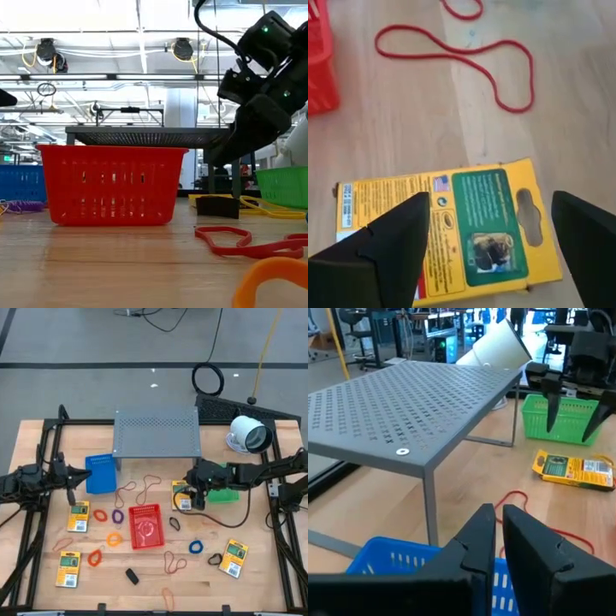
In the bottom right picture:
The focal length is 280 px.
| fingertip-to-blue basket at (398,556) distance (mm) | 156 |
